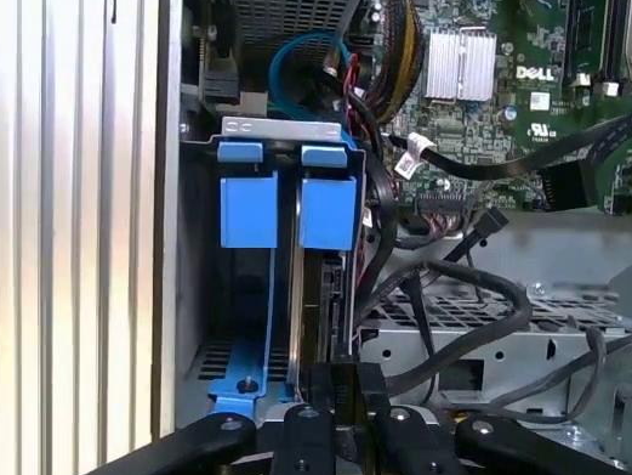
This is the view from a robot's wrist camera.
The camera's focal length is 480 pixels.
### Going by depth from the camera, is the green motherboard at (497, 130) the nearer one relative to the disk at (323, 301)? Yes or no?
No.

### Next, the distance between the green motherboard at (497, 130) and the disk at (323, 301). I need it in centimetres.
It comes to 20.2 cm.

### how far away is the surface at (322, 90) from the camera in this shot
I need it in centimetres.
25.7 cm from the camera.

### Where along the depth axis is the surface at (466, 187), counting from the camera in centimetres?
About 32.5 cm.

